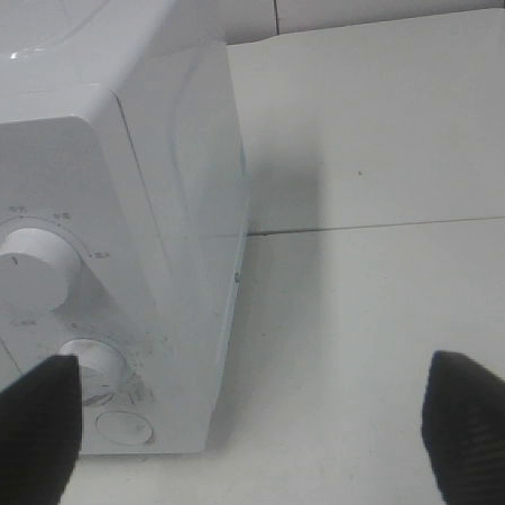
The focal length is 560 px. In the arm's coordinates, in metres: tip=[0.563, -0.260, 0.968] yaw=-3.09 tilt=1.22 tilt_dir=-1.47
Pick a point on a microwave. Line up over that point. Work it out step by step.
Microwave: at (71, 190)
Where the gripper would land: below the image
Error right in the image ≈ -0.080 m
Error up in the image ≈ 0.128 m
Image right, in the arm's axes = (cos(yaw), sin(yaw)) = (cos(-3.09), sin(-3.09)) = (-0.999, -0.052)
Image up, in the arm's axes = (-sin(yaw), cos(yaw)) = (0.052, -0.999)
Move = error right * image right + error up * image up = -0.080 * (-0.999, -0.052) + 0.128 * (0.052, -0.999) = (0.087, -0.124) m
Goal = tip + move = (0.563, -0.260) + (0.087, -0.124) = (0.650, -0.384) m
Length of the move = sqrt(0.087^2 + (-0.124)^2) = 0.151 m
Lined up to begin with (within 0.02 m)? 0.151 >= 0.02, so no
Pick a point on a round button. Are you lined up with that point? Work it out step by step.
Round button: at (34, 268)
Where the gripper would land: below the image
Error right in the image ≈ -0.102 m
Error up in the image ≈ 0.112 m
Image right, in the arm's axes = (cos(yaw), sin(yaw)) = (cos(-3.09), sin(-3.09)) = (-0.999, -0.052)
Image up, in the arm's axes = (-sin(yaw), cos(yaw)) = (0.052, -0.999)
Move = error right * image right + error up * image up = -0.102 * (-0.999, -0.052) + 0.112 * (0.052, -0.999) = (0.108, -0.107) m
Goal = tip + move = (0.563, -0.260) + (0.108, -0.107) = (0.671, -0.367) m
Length of the move = sqrt(0.108^2 + (-0.107)^2) = 0.152 m
Lined up (within 0.02 m)? 0.152 >= 0.02, so no
